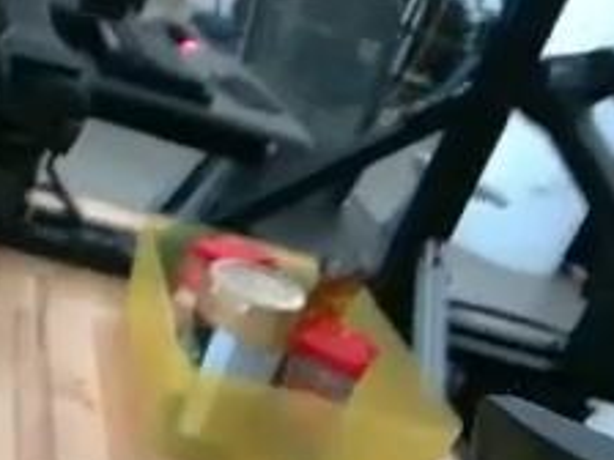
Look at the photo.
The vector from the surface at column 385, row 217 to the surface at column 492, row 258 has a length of 154.0 inches.
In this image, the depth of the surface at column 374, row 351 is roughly 23.1 inches.
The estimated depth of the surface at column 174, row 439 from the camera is 20.3 inches.
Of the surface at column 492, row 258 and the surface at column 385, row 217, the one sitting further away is the surface at column 492, row 258.
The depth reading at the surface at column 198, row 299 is 20.3 inches.
